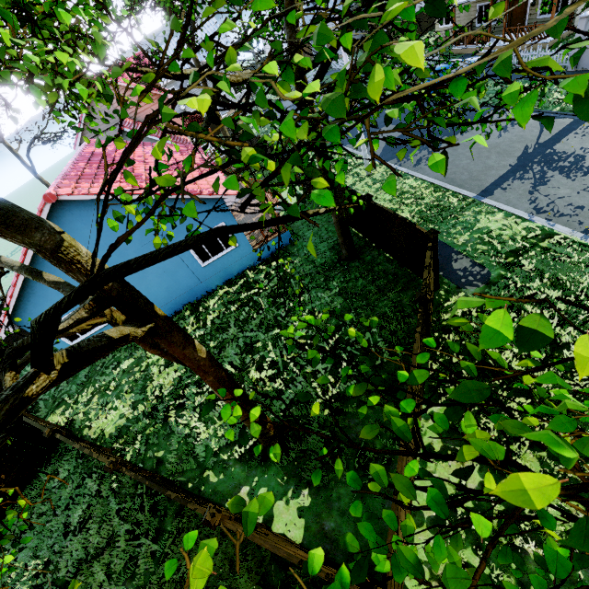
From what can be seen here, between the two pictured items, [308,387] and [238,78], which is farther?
[308,387]

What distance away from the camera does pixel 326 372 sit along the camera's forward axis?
32.8ft

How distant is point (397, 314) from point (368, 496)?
554cm

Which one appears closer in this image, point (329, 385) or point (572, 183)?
point (329, 385)

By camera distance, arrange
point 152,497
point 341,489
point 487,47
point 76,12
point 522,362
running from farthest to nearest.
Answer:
1. point 487,47
2. point 152,497
3. point 341,489
4. point 76,12
5. point 522,362

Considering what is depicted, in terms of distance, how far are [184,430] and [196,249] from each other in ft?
24.7

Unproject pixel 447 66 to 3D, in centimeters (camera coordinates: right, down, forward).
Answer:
(1041, -1548, 2002)

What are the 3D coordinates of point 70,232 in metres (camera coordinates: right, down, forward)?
(-8.45, -2.34, 11.10)

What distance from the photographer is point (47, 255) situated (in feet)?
11.0

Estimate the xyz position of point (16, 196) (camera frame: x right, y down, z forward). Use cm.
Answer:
(-6605, -2326, 6988)

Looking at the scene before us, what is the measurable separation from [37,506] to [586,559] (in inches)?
584

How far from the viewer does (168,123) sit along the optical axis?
1.53 metres

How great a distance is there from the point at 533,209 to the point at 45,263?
18.9 metres

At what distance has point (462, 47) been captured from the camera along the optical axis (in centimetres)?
2397

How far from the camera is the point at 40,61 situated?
228cm

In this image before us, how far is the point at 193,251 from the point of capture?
1345 cm

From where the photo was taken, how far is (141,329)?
4.11 m

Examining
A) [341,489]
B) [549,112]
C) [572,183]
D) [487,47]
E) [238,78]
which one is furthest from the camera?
[487,47]

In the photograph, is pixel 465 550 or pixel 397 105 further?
pixel 465 550

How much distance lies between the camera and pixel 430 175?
15.2m

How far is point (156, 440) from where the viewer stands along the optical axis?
10.3 m

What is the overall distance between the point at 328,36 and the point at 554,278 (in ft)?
35.9

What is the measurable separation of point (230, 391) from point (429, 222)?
36.2ft
